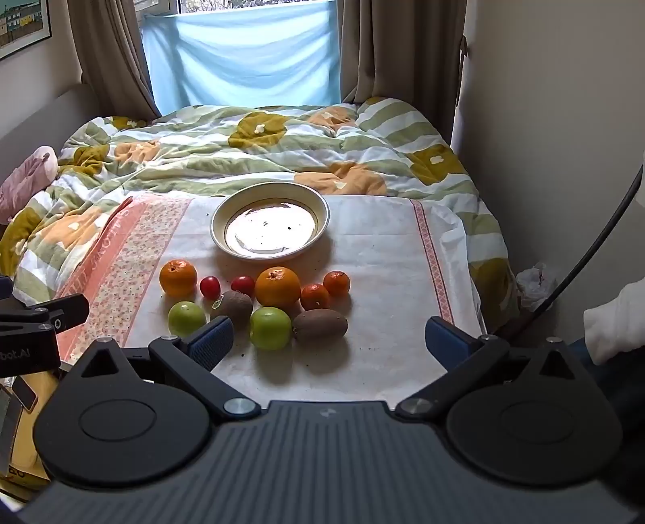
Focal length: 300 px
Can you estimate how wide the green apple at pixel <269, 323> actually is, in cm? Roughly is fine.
5 cm
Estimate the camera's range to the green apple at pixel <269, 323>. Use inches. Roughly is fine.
13 in
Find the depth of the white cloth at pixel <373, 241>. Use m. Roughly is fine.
0.50 m
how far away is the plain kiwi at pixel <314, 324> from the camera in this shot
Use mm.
350 mm
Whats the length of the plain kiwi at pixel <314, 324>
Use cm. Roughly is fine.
7 cm
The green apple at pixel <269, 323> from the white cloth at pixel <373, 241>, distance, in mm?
235 mm
